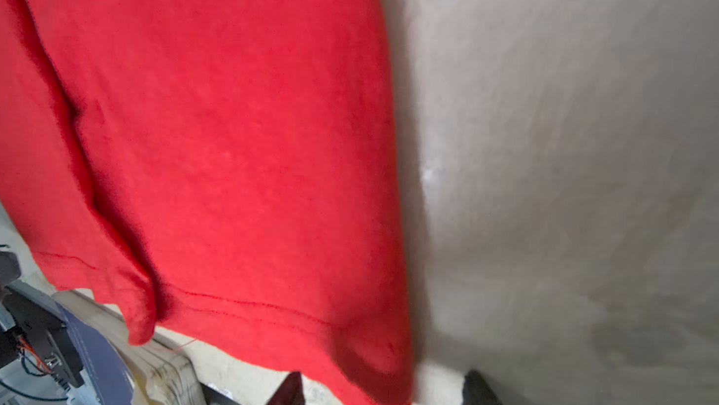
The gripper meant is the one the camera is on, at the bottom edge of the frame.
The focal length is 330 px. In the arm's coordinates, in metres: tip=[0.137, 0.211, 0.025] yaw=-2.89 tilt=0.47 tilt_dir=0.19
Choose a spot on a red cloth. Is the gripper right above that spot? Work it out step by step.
Red cloth: pixel (175, 123)
Where the gripper would land: (394, 370)
Gap right in the image ≈ -0.068 m
Gap up in the image ≈ 0.065 m
Image right, in the arm's axes = (cos(yaw), sin(yaw)) = (cos(-2.89), sin(-2.89)) = (-0.969, -0.249)
Image up, in the arm's axes = (-sin(yaw), cos(yaw)) = (0.249, -0.969)
Move = gap right × image right + gap up × image up = -0.068 × (-0.969, -0.249) + 0.065 × (0.249, -0.969) = (0.082, -0.046) m
Target = tip + move = (0.137, 0.211) + (0.082, -0.046) = (0.219, 0.165) m
Distance to move = √(0.082² + (-0.046)²) = 0.094 m
Lined up (within 0.02 m)? 0.094 ≥ 0.02, so no
